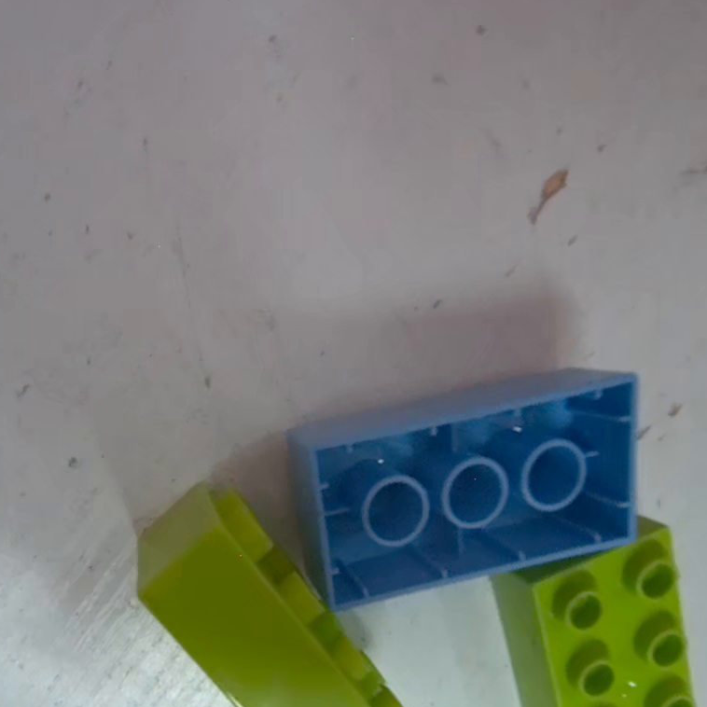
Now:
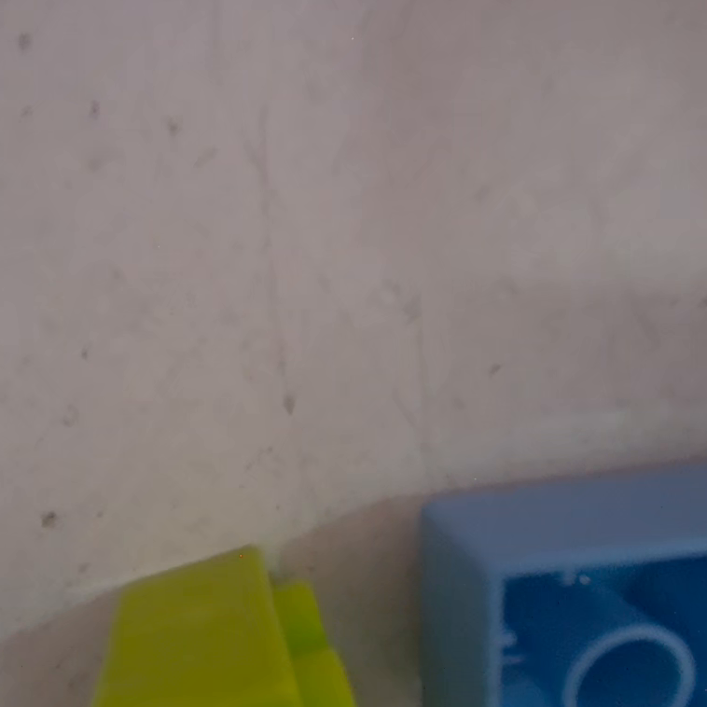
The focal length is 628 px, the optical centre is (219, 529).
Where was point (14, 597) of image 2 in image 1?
[53, 513]
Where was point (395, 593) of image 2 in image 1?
[282, 490]
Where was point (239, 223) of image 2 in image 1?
[170, 283]
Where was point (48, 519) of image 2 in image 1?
[72, 462]
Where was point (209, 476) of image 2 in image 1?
[165, 427]
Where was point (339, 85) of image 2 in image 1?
[217, 207]
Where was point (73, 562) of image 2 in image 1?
[88, 488]
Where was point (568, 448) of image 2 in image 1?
[370, 394]
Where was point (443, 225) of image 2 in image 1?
[282, 275]
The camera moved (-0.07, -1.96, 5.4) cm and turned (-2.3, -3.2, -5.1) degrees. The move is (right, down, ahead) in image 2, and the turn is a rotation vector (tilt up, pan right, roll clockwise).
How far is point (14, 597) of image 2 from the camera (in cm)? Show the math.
Match in image 1: (53, 513)
Lens distortion: small
Without the rotation = (53, 513) rotated by (2.3, 3.2, 5.1) degrees = (93, 475)
Parallax in y = 475 - 597 = -122 px
Pixels from centre = 475 - 529 = -54 px
Depth = (focal length × move down - pixels from centre × move ahead) / parallax = (628 × (-1.96) - (-54) × 5.4) / (-122) = (-1230.88 - (-291.6)) / (-122) = -939.28 / (-122) = 7.7 cm
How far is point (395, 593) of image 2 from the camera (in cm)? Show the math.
Match in image 1: (282, 490)
Lens distortion: small
Without the rotation = (282, 490) rotated by (2.3, 3.2, 5.1) degrees = (322, 472)
Parallax in y = 472 - 593 = -121 px
Pixels from centre = 472 - 529 = -57 px
Depth = (focal length × move down - pixels from centre × move ahead) / parallax = (628 × (-1.96) - (-57) × 5.4) / (-121) = (-1230.88 - (-307.8)) / (-121) = -923.08 / (-121) = 7.6 cm
